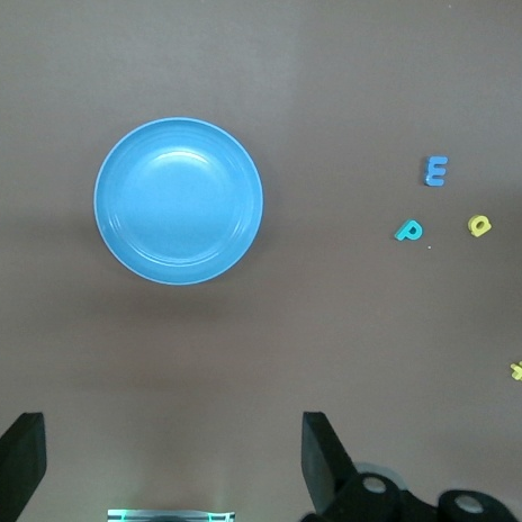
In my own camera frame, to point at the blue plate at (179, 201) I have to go up.
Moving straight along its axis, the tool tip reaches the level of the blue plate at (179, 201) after 38 centimetres.
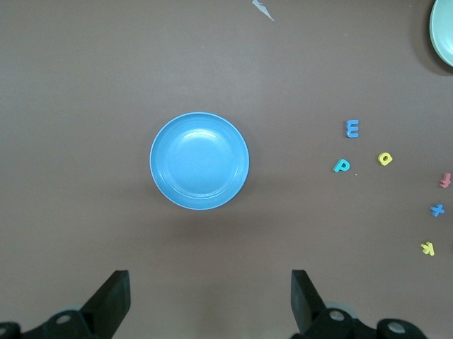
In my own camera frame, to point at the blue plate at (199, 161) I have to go up.
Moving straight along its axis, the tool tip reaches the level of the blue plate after 41 centimetres.
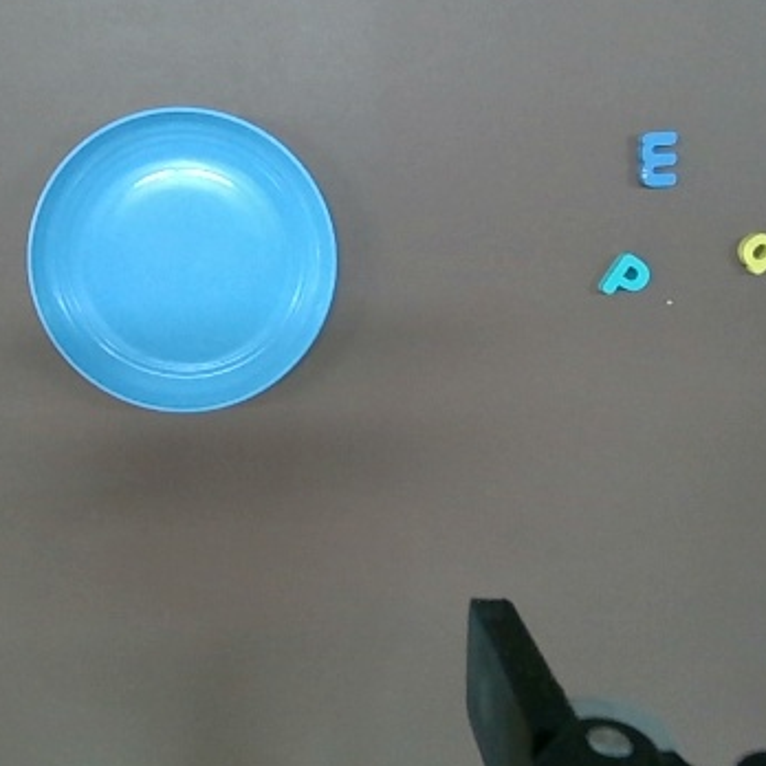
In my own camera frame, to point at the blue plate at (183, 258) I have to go up.
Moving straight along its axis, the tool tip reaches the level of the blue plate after 41 centimetres.
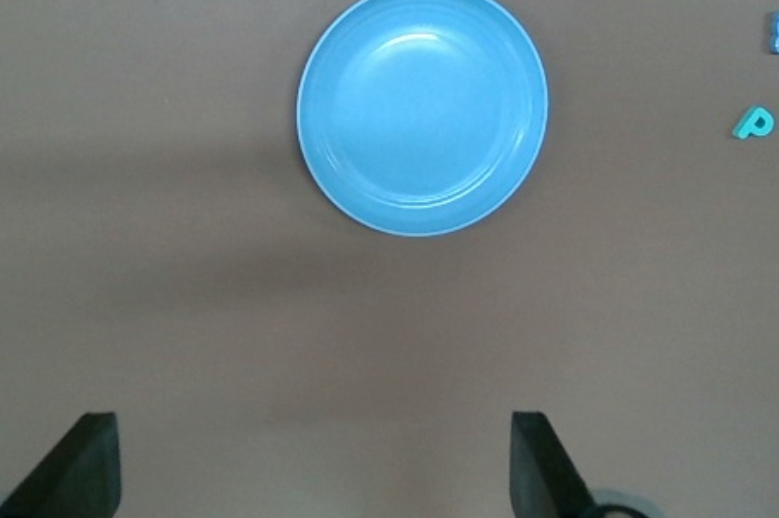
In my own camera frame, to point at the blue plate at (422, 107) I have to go up.
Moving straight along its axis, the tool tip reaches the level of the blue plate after 38 centimetres.
